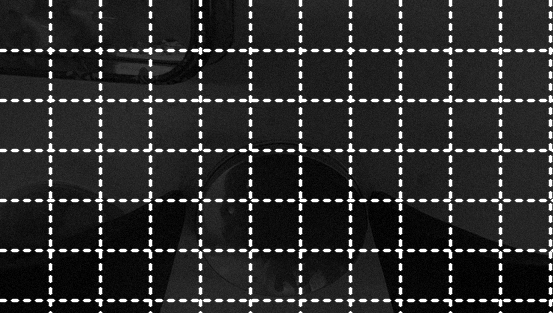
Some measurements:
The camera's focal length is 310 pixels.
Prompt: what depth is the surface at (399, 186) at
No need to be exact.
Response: 6 inches

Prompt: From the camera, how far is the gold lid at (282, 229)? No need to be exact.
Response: 6 inches

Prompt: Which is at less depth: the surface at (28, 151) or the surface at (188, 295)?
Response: the surface at (28, 151)

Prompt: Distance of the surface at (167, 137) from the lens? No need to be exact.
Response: 6 inches

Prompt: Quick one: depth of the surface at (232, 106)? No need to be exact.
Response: 5 inches

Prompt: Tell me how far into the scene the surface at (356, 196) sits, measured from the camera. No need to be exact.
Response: 5 inches

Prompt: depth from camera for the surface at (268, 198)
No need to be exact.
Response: 5 inches

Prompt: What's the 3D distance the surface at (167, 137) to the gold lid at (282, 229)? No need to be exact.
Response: 3 inches

